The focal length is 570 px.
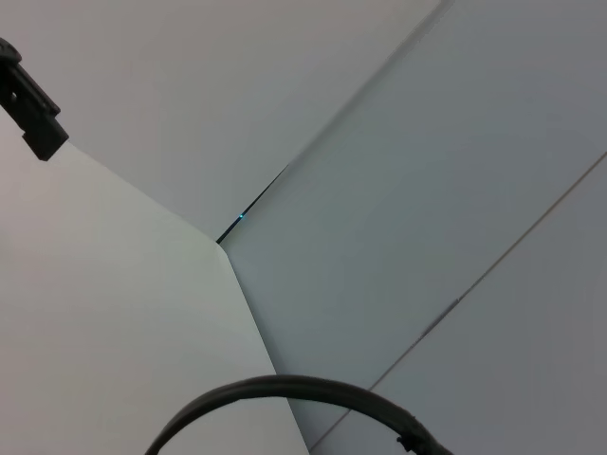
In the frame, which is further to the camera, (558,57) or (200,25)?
(200,25)

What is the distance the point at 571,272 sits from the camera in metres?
0.479

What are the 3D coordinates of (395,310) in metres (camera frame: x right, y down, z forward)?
(0.087, 0.083, 0.585)

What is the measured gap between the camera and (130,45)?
699mm

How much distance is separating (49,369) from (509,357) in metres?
0.347

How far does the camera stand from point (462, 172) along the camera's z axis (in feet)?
2.029

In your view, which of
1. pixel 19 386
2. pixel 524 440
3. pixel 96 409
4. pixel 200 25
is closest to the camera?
pixel 19 386

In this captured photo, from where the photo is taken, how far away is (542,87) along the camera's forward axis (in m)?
0.602

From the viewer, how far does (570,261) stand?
484mm

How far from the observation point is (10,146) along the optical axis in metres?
0.587

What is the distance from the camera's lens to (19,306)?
394mm

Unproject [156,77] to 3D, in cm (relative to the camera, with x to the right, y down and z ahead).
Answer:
(-19.2, -19.1, 72.7)

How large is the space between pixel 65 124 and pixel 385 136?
15.74 inches

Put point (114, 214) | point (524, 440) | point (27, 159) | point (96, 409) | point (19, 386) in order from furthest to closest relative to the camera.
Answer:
point (114, 214) > point (27, 159) > point (524, 440) > point (96, 409) > point (19, 386)

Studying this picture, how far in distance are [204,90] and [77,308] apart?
39.4 cm

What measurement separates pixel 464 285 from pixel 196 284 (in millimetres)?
305

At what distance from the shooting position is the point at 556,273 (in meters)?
0.487

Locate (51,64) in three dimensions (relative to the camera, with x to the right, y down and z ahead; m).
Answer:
(-0.304, -0.193, 0.682)

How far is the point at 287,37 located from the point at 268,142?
145mm

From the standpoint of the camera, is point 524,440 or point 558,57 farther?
point 558,57

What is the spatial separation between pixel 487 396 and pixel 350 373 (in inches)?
5.92

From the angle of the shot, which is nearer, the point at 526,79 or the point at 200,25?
the point at 526,79

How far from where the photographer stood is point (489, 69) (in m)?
0.669
